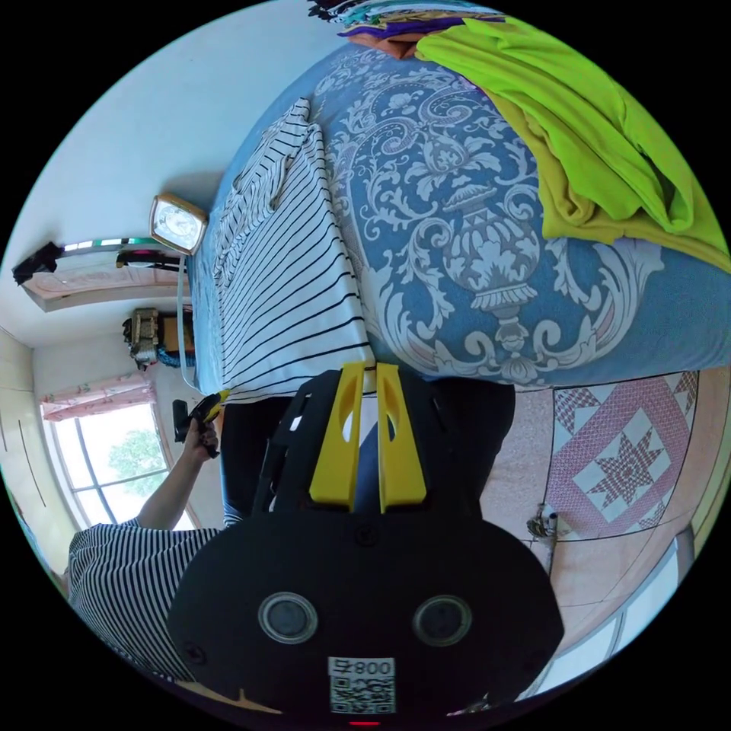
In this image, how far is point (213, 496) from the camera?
10.445ft

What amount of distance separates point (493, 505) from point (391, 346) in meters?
1.118

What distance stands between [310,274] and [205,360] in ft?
4.043

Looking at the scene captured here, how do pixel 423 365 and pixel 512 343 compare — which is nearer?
pixel 512 343

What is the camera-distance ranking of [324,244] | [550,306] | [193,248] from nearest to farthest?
[550,306], [324,244], [193,248]

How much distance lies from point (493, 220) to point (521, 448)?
3.130 feet

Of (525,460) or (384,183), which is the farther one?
(525,460)

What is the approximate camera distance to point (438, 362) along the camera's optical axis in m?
0.224

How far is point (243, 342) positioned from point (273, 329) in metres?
0.221

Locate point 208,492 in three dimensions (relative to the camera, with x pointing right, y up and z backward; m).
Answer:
(-3.167, -2.359, -3.111)

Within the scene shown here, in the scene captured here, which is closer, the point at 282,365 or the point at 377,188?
the point at 377,188

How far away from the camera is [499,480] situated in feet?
2.731

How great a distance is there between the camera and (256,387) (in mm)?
541

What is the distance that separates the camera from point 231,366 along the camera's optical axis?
686mm

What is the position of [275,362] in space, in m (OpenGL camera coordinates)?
(-0.197, 0.022, -0.427)

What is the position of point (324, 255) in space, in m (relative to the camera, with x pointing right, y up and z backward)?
(-0.070, 0.185, -0.303)

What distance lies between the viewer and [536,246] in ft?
0.451

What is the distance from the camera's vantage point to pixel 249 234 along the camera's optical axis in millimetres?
522

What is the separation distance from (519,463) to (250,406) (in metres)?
1.138

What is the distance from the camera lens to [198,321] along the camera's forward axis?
4.066 ft

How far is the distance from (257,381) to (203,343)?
3.335 feet

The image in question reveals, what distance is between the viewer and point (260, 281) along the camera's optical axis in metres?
0.471

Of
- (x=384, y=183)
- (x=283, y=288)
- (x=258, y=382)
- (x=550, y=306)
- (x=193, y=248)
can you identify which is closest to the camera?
(x=550, y=306)
